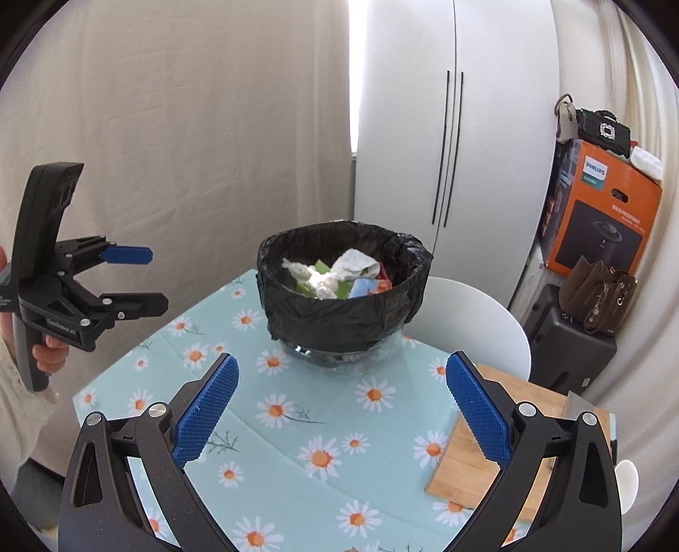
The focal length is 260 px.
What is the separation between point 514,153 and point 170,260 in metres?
1.379

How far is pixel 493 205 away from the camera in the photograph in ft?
3.374

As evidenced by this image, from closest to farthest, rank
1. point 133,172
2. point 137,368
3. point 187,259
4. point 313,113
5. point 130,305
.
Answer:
point 130,305 < point 137,368 < point 133,172 < point 187,259 < point 313,113

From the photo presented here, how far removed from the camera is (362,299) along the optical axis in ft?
0.965

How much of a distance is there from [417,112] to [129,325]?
4.654 feet

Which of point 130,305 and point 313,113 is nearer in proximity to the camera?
point 130,305

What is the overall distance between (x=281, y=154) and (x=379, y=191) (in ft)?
2.053

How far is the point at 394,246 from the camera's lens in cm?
42.2

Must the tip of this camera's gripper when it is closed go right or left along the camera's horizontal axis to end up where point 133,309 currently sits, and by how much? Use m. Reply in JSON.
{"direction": "left", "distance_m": 0.139}

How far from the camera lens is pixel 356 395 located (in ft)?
1.273

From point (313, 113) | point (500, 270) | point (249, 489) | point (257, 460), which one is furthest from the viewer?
point (500, 270)

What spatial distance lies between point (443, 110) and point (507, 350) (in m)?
1.057

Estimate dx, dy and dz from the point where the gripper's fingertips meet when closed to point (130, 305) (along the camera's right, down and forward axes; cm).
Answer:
(-14.1, -2.1, 0.5)

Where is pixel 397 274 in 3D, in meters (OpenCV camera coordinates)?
(0.101, -0.013, 0.440)

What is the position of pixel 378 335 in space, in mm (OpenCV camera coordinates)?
(52, 68, 328)

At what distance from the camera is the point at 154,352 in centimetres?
42.9

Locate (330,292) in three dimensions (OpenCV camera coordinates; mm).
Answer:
(-12, 15, 403)

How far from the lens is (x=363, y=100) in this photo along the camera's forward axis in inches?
43.41

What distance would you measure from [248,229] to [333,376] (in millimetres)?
670

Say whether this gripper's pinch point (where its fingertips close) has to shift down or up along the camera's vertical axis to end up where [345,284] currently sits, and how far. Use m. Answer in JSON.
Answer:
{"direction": "up", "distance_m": 0.033}

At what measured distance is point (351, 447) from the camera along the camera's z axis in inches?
12.35

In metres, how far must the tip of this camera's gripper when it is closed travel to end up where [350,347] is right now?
0.190

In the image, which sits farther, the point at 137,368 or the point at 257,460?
the point at 137,368

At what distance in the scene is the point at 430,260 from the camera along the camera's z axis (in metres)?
0.359

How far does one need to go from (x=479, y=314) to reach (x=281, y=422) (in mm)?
431

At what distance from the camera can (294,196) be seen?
1.033m
